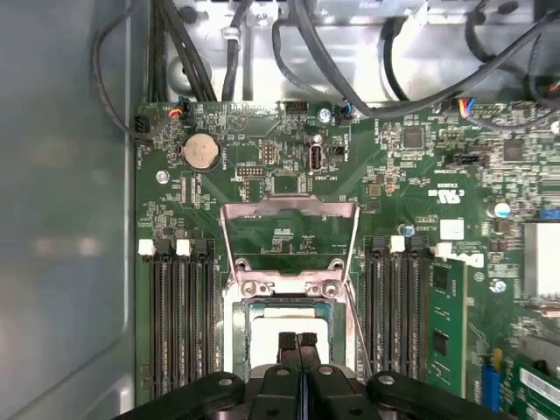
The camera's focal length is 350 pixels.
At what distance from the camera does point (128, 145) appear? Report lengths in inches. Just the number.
7.8
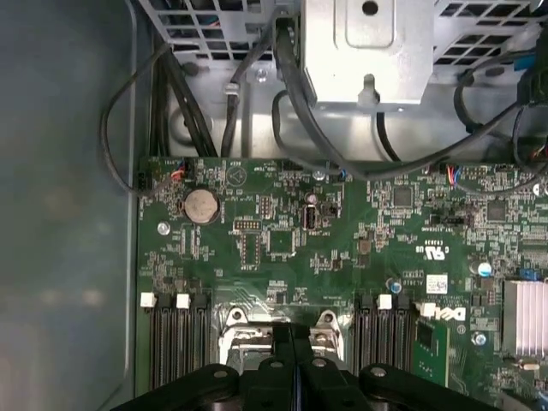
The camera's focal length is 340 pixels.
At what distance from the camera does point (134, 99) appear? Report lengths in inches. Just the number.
7.9
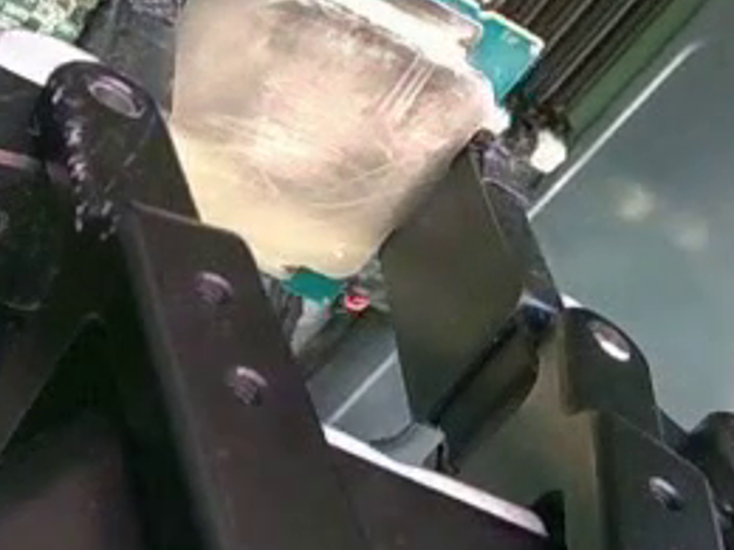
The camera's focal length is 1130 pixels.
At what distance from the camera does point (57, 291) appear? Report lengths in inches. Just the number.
3.8
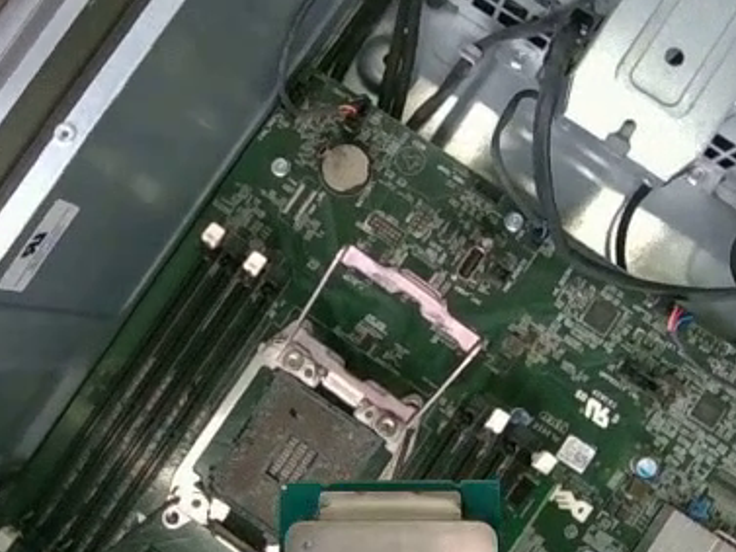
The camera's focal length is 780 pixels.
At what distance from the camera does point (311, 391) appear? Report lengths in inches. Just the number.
12.5
